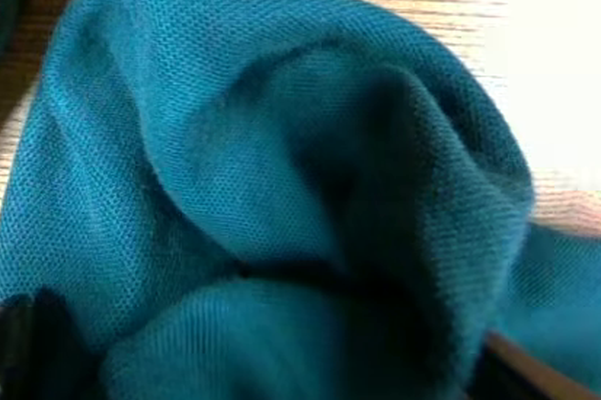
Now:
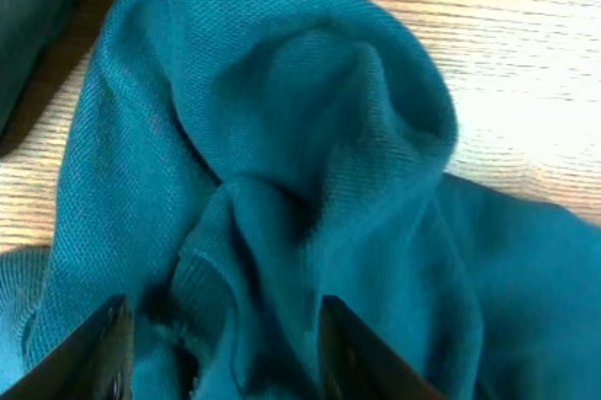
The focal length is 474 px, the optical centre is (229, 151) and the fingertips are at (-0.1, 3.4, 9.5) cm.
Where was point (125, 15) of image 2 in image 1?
[78, 28]
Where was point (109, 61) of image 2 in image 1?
[59, 88]
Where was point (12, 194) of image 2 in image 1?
out of view
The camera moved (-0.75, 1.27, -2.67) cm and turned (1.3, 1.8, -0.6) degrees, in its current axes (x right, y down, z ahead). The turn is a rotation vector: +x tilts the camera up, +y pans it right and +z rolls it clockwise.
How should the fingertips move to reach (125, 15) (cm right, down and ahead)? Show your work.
In image 1: (78, 28)
Lens distortion: small
Corrected for the turn = (78, 28) rotated by (-1.3, -1.8, 0.6) degrees = (64, 37)
Disparity in x = 64 - 125 = -61 px
Pixels from centre = 64 - 229 = -165 px
Depth = (focal length × move right - pixels from centre × move ahead) / disparity = (474 × (-0.75) - (-165) × (-2.67)) / (-61) = (-355.5 - 440.55) / (-61) = -796.05 / (-61) = 13.0 cm
Right of the camera = (x - centre x) × depth / focal length = (125 - 229) × 13.0 / 474 = -2.9 cm
Down from the camera = (y - centre y) × depth / focal length = (15 - 151) × 13.0 / 474 = -3.7 cm
Offset = (right, down, depth) - fingertips = (-2.9, -3.7, 13.0) - (-0.1, 3.4, 9.5) = (-2.8, -7.1, 3.5) cm
Would the fingertips close on that exact spot? no
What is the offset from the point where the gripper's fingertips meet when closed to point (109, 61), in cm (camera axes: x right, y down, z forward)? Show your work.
In image 1: (59, 88)
Lens distortion: small
Corrected for the turn = (59, 88) rotated by (-1.3, -1.8, 0.6) degrees = (43, 96)
Disparity in x = 43 - 109 = -66 px
Pixels from centre = 43 - 229 = -186 px
Depth = (focal length × move right - pixels from centre × move ahead) / disparity = (474 × (-0.75) - (-186) × (-2.67)) / (-66) = (-355.5 - 496.62) / (-66) = -852.12 / (-66) = 12.9 cm
Right of the camera = (x - centre x) × depth / focal length = (109 - 229) × 12.9 / 474 = -3.3 cm
Down from the camera = (y - centre y) × depth / focal length = (61 - 151) × 12.9 / 474 = -2.4 cm
Offset = (right, down, depth) - fingertips = (-3.3, -2.4, 12.9) - (-0.1, 3.4, 9.5) = (-3.2, -5.8, 3.4) cm
Would the fingertips close on that exact spot? no
